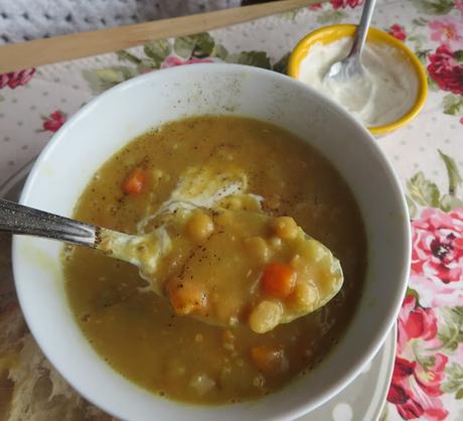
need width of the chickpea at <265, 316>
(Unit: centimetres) 1
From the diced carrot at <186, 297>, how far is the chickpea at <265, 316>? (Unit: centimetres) 3
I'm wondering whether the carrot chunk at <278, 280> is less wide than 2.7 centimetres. yes
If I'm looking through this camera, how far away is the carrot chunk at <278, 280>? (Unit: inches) 12
